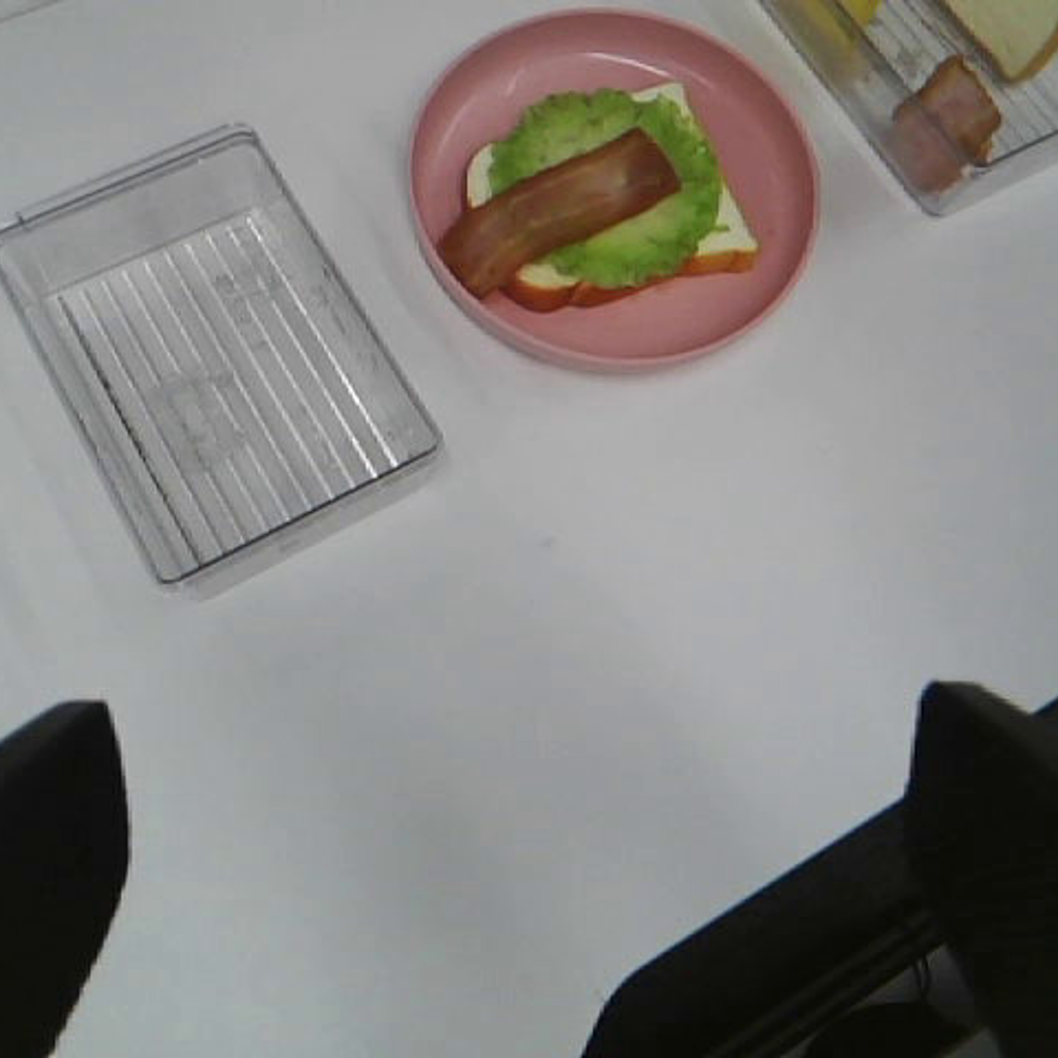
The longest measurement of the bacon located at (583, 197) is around 12.1 cm.
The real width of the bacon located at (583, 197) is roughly 3.7 cm.
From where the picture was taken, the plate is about 58.6 cm away.
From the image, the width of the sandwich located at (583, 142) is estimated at 13.8 cm.
